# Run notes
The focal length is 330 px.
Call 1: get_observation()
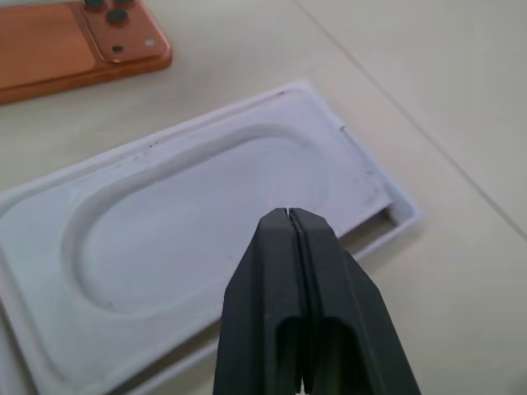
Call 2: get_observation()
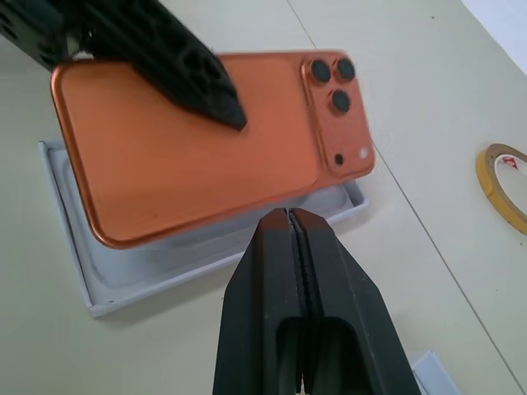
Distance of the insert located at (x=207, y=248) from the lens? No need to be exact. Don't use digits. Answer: one hundred eighty-seven millimetres
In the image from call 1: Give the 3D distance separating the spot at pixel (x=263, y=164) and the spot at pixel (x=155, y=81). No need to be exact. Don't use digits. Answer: one hundred four millimetres
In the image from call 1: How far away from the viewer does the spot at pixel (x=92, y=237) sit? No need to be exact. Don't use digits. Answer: one hundred thirty-seven millimetres
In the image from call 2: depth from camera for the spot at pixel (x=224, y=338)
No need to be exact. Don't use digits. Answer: fifty-nine millimetres
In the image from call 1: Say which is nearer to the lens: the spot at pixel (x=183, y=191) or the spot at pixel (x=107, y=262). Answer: the spot at pixel (x=107, y=262)
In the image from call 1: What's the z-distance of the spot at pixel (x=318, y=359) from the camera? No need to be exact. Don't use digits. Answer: sixty millimetres
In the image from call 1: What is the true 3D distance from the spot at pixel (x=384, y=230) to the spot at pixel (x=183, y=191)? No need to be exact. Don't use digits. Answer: one hundred seven millimetres
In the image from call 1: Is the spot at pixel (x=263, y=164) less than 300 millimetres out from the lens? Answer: yes
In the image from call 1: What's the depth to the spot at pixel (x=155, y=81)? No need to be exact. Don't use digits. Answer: two hundred seventeen millimetres
